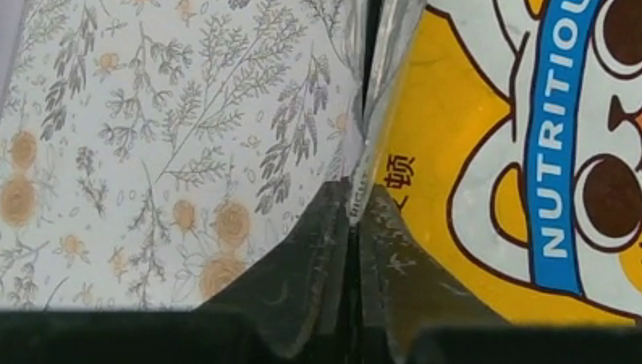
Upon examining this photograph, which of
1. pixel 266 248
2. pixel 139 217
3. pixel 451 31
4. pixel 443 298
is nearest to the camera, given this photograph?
pixel 443 298

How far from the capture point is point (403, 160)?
0.518ft

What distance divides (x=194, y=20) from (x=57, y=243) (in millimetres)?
201

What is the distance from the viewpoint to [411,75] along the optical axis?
6.18 inches

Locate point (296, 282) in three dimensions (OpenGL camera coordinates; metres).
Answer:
(-0.003, -0.013, -0.092)

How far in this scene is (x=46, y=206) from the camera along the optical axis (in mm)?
548

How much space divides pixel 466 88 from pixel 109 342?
138 millimetres

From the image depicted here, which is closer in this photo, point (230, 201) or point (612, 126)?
point (612, 126)

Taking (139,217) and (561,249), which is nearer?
(561,249)

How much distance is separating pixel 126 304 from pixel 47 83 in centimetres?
18.3

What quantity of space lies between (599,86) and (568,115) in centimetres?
1.3

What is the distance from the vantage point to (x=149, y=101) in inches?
19.79

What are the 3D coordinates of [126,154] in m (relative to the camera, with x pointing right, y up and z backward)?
(-0.139, 0.021, -0.512)

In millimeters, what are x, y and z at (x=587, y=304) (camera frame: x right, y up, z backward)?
(69, -32, -179)

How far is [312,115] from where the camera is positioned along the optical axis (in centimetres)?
44.3

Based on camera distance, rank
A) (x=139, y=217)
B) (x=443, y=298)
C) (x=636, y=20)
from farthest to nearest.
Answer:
(x=139, y=217), (x=636, y=20), (x=443, y=298)

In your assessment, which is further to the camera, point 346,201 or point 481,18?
point 481,18

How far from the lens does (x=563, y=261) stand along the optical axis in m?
0.176

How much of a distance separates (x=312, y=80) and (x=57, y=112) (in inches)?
8.72

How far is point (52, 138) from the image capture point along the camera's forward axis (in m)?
0.545

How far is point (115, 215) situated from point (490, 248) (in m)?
0.396

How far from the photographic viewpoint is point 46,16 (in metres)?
0.550

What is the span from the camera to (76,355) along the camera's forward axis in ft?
0.113
